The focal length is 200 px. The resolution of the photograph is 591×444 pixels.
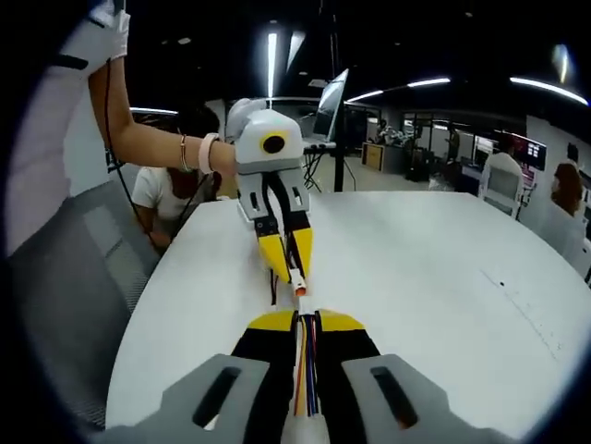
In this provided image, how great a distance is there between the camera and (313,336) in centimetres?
10.6

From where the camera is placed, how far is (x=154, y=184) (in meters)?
0.50

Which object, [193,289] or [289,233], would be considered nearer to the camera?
[289,233]

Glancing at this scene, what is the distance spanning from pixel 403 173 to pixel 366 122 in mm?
1946

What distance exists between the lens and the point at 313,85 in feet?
13.28

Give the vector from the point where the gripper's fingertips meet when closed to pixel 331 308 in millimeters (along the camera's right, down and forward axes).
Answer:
(23, 44, 87)

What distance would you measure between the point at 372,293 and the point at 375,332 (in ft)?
0.20

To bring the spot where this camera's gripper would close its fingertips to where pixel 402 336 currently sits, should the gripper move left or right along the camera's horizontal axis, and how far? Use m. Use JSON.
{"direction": "right", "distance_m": 0.099}

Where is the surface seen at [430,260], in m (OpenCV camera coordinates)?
(0.227, 0.063, 0.286)

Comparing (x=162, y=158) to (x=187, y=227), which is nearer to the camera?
(x=162, y=158)

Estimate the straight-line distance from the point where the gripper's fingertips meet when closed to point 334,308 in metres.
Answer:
0.10

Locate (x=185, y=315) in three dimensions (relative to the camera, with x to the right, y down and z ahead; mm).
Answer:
(-144, 111, 188)

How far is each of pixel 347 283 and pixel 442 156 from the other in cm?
519.0

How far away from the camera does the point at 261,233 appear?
186mm

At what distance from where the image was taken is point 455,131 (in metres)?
3.21

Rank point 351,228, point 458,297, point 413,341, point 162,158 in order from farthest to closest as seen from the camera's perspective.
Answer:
point 351,228 → point 162,158 → point 458,297 → point 413,341

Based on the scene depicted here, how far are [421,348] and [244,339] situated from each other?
0.19 metres

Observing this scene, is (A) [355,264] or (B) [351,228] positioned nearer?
(A) [355,264]

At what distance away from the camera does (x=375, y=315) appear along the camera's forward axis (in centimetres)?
19.9

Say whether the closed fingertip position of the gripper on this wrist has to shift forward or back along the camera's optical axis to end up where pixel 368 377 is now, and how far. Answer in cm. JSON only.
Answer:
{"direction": "back", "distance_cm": 8.2}

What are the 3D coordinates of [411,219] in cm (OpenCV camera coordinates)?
(27.5, -1.4, 43.7)

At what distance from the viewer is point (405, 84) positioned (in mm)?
3240

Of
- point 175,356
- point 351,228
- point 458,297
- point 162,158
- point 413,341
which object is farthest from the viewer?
point 351,228

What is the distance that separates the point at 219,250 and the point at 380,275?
0.27 metres

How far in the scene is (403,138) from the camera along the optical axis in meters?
3.98

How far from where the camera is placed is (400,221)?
0.42 m

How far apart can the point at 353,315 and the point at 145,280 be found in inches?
12.73
